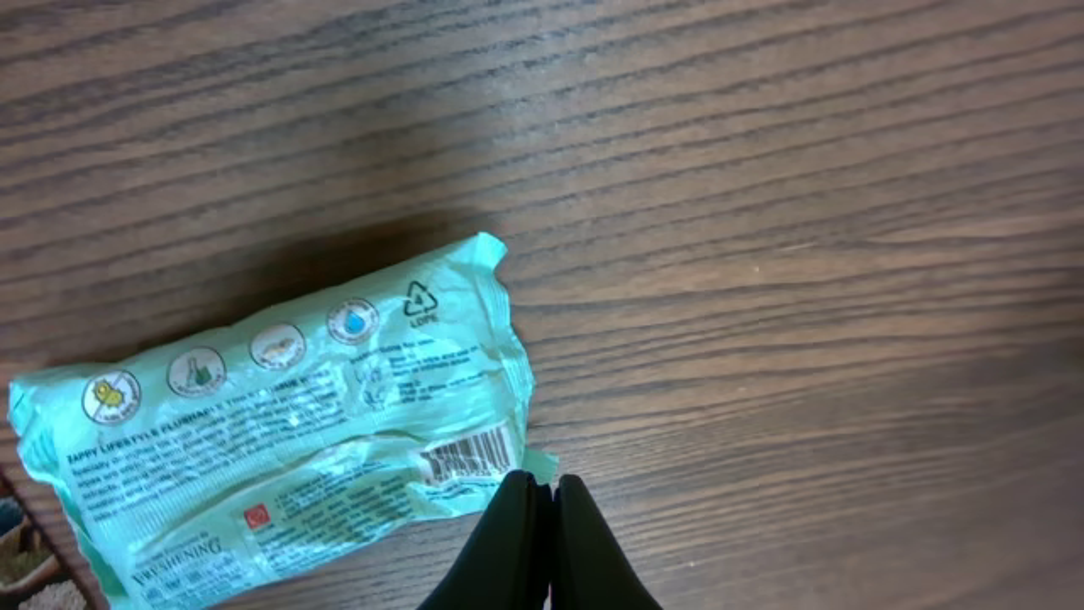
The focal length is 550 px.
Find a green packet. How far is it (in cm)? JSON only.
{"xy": [239, 451], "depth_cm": 14.0}
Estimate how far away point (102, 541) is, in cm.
13.3
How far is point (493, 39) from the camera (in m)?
0.15
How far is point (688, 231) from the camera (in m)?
0.17
